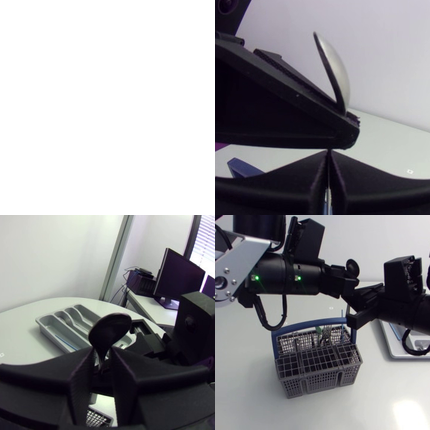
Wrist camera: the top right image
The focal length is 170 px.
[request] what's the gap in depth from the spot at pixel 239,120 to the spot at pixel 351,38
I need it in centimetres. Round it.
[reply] 66 cm.
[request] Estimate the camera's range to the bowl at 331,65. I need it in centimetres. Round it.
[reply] 7 cm.
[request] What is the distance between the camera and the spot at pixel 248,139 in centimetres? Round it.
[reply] 7 cm.
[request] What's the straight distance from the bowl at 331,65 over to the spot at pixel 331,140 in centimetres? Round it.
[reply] 3 cm.
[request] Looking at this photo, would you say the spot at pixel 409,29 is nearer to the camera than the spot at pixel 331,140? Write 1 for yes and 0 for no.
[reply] 0
